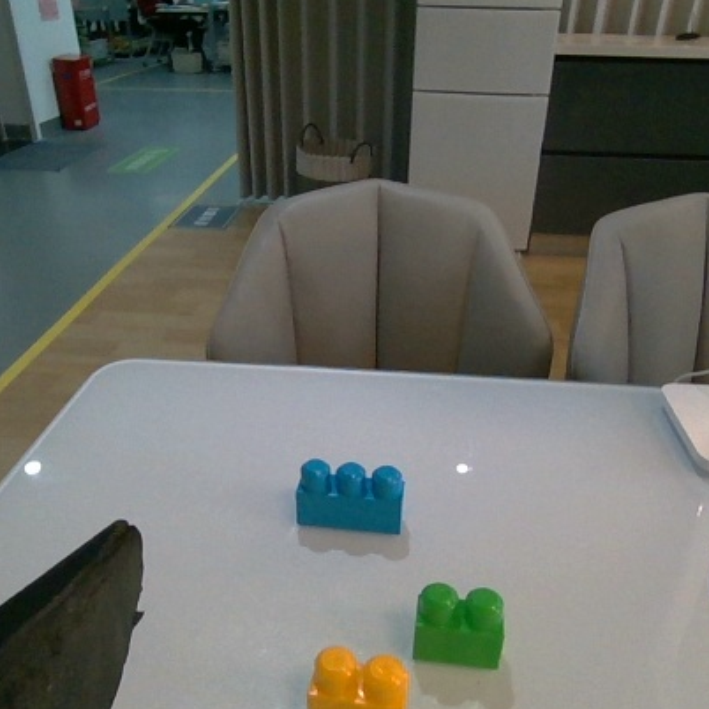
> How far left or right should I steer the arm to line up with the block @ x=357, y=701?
left: 0.011 m
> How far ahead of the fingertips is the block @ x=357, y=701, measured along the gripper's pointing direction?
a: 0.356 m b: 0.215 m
b
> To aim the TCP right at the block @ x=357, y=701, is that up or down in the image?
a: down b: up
a
